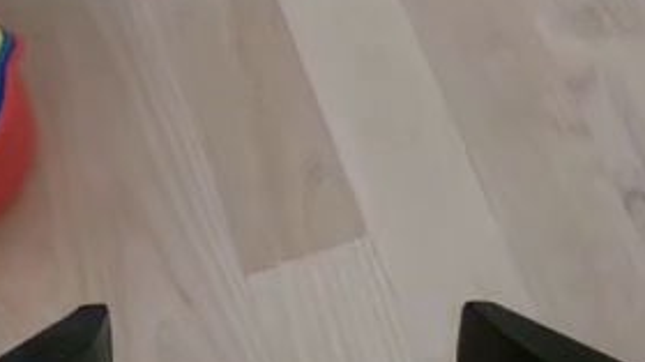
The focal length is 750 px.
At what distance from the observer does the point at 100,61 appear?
0.290 metres

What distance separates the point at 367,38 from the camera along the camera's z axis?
30.6 cm

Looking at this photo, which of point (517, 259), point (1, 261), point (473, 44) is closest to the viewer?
point (1, 261)

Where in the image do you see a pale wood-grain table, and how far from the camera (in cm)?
(438,86), 30.2 cm

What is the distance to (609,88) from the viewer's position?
0.309 metres

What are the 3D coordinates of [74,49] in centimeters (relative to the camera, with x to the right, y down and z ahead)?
(-9.9, -5.3, 29.1)

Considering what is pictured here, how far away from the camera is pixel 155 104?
287 millimetres

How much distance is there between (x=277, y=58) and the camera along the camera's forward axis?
29.9 cm

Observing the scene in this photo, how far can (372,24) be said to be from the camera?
30.8 centimetres

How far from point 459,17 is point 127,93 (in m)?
0.136

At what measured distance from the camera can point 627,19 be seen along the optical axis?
320 mm

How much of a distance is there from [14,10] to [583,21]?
22.9 centimetres

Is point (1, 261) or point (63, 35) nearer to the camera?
point (1, 261)

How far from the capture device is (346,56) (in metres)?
0.302

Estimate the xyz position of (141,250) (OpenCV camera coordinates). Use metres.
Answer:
(-0.067, 0.025, 0.269)

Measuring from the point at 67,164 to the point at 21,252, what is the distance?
37mm

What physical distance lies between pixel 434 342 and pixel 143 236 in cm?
11.1
